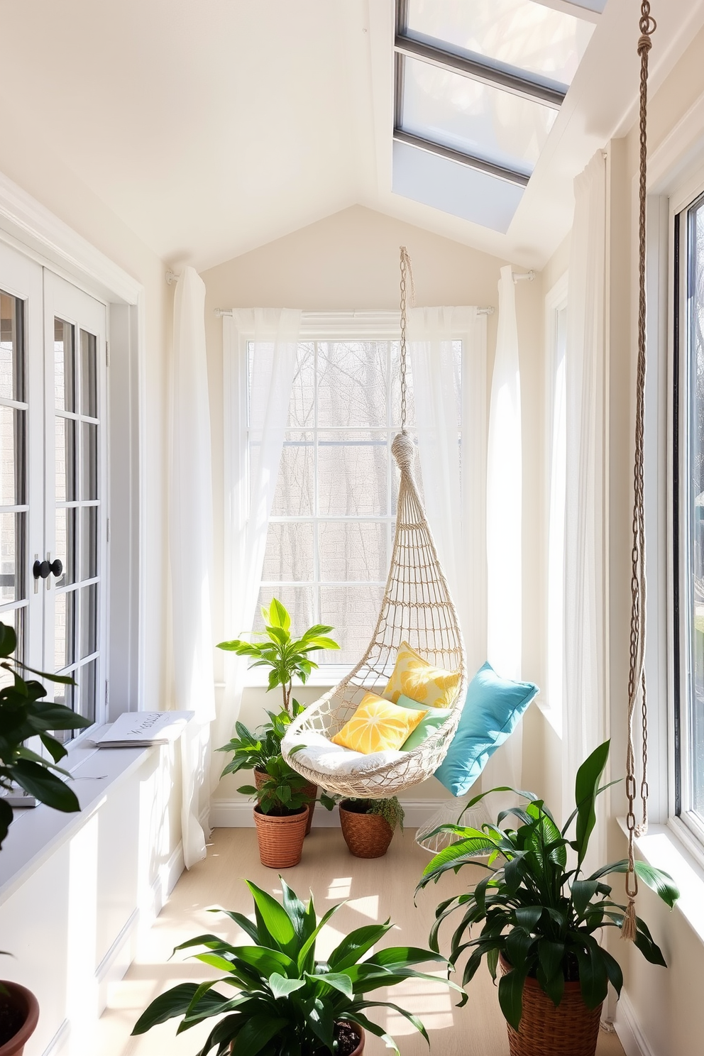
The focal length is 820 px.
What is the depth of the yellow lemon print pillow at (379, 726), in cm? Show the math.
Edge pixels: (331, 740), (426, 710)
Real span ≈ 38.5 cm
Span in the image = √((426 − 331)² + (740 − 710)²) = 100 px
Depth = focal length × real span / span in the image = 820 × 38.5 / 100 = 315.7 cm
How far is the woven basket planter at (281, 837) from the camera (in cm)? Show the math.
Edge pixels: (307, 806), (262, 864)
Real span ≈ 29.1 cm
Span in the image = √((307 − 262)² + (864 − 806)²) = 73 px
Depth = focal length × real span / span in the image = 820 × 29.1 / 73 = 326.9 cm
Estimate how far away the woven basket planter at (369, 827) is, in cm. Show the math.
Edge pixels: (339, 804), (382, 855)
Real span ≈ 27.5 cm
Span in the image = √((382 − 339)² + (855 − 804)²) = 67 px
Depth = focal length × real span / span in the image = 820 × 27.5 / 67 = 336.6 cm
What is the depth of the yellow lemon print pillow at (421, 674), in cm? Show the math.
Edge pixels: (393, 670), (458, 692)
Real span ≈ 28.0 cm
Span in the image = √((458 − 393)² + (692 − 670)²) = 69 px
Depth = focal length × real span / span in the image = 820 × 28.0 / 69 = 332.8 cm
